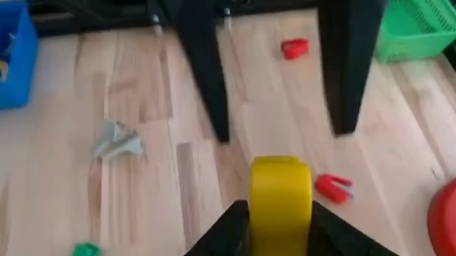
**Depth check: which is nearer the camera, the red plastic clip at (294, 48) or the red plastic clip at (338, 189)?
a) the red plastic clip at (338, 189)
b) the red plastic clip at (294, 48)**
a

